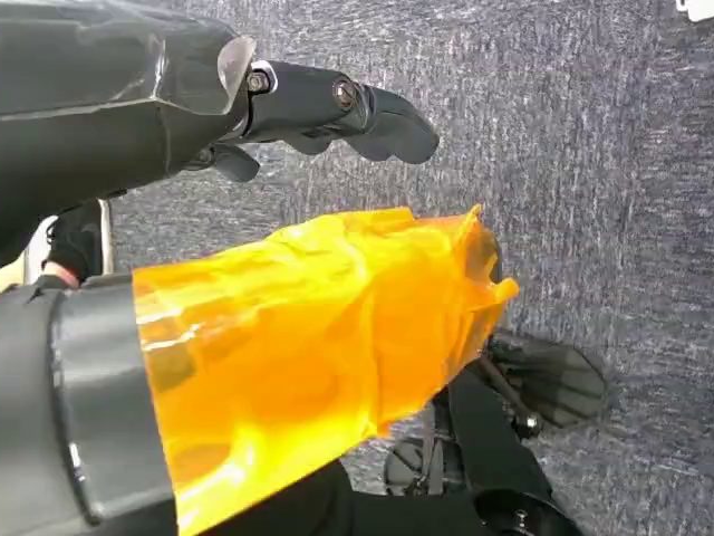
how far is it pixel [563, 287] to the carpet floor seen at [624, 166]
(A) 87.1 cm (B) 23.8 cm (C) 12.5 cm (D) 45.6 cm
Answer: (C) 12.5 cm
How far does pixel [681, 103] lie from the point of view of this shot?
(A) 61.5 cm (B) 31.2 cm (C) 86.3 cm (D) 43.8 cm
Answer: (D) 43.8 cm
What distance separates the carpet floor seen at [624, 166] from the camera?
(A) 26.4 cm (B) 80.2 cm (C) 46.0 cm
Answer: (C) 46.0 cm
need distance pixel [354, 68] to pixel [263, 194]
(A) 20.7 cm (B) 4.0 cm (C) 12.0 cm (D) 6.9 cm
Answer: (A) 20.7 cm
